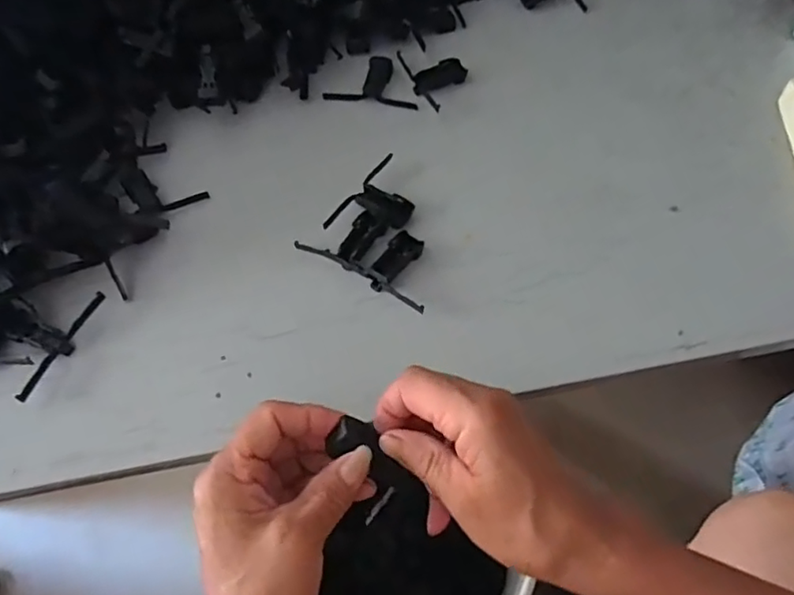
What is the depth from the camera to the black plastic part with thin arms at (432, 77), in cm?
51.1
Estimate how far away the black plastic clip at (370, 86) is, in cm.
51.4
